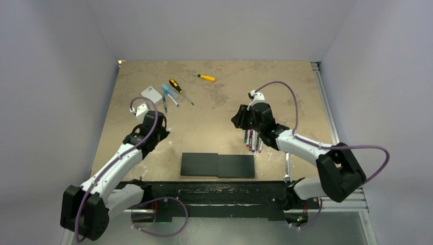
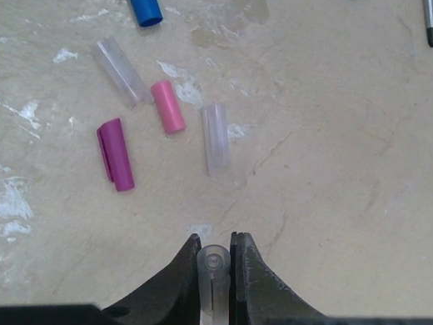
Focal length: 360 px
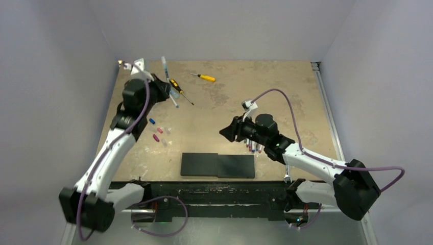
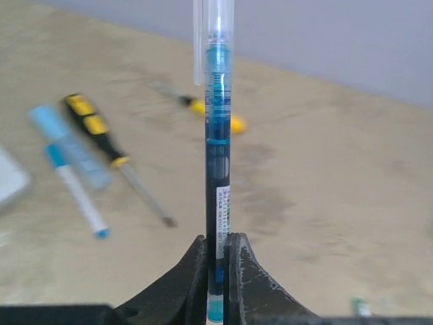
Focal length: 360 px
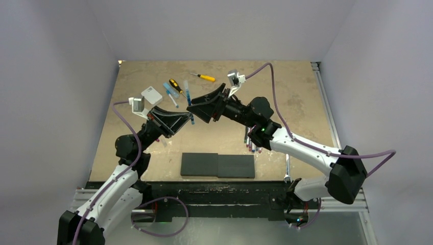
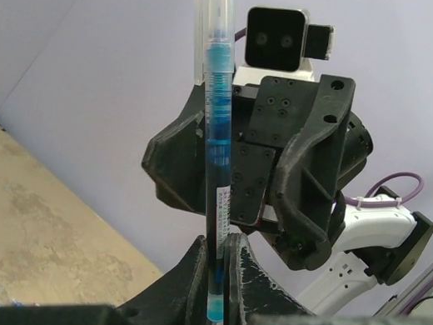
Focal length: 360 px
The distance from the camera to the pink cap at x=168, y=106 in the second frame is 219 mm.
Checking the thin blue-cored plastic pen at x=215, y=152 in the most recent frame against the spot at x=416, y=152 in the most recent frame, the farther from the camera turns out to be the spot at x=416, y=152 in the most recent frame.
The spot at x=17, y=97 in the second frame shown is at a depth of 208 mm.
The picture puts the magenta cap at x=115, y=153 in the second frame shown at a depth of 212 mm.
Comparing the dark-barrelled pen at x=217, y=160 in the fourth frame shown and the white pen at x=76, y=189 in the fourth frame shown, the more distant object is the white pen.
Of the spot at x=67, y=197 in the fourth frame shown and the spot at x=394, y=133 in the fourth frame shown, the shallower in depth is the spot at x=67, y=197 in the fourth frame shown.
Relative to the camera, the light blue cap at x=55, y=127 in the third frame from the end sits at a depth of 424 mm.
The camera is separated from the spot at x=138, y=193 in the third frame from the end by 445 mm.
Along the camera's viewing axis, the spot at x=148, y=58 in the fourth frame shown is 546 mm out.
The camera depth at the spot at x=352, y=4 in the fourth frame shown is 544 mm.
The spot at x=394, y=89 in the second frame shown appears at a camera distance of 267 mm.
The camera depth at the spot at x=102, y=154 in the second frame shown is 216 mm.
